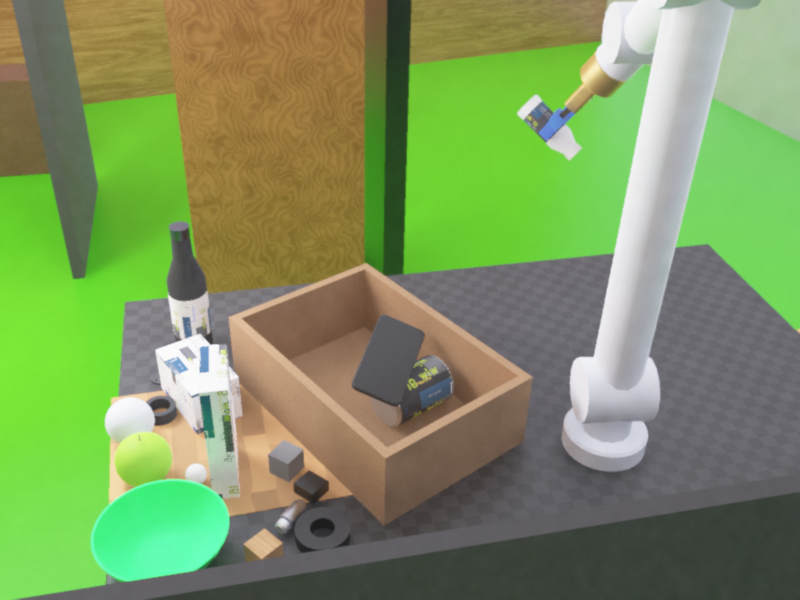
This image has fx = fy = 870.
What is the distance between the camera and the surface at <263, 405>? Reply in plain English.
Depth: 132 centimetres.
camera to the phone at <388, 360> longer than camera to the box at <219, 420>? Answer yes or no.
yes
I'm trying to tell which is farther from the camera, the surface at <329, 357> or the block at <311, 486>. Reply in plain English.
The surface at <329, 357>, I'd say.
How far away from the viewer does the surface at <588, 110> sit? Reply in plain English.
452 centimetres from the camera.
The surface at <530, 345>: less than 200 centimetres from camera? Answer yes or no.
yes
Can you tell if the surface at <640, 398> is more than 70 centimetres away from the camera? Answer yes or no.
yes
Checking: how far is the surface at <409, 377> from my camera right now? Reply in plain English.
Its depth is about 126 centimetres.
